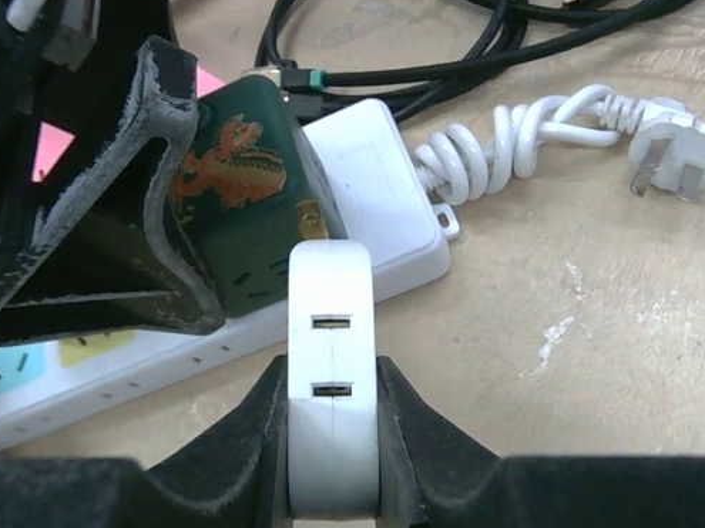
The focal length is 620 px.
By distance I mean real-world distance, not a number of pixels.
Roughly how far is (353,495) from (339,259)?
0.08 m

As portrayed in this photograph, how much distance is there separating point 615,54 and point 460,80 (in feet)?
0.23

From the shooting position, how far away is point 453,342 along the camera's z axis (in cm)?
24.0

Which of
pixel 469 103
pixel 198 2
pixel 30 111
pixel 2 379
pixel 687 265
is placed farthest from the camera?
pixel 198 2

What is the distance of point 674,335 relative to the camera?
0.22 m

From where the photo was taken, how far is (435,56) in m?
0.30

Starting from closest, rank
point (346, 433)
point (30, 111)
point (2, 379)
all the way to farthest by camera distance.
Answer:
1. point (346, 433)
2. point (30, 111)
3. point (2, 379)

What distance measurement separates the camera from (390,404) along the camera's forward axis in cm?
10.5

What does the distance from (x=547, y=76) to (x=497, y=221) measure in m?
0.07

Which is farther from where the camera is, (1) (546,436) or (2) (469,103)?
(2) (469,103)

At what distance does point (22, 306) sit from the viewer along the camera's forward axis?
158mm

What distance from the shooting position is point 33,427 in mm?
258

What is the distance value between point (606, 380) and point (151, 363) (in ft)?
0.56

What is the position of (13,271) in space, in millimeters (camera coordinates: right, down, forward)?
(-73, 2, 131)

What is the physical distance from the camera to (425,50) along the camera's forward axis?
302mm

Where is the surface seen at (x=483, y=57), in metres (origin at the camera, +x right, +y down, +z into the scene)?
(0.057, -0.089, 0.268)

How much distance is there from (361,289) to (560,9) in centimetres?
21.9

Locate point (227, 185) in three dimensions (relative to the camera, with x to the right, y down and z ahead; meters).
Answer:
(-0.038, -0.024, 0.187)

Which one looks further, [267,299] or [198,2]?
[198,2]

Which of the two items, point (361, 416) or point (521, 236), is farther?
point (521, 236)

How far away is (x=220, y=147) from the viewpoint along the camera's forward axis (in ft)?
0.64

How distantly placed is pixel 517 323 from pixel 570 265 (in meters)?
0.03

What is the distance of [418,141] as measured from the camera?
0.923ft
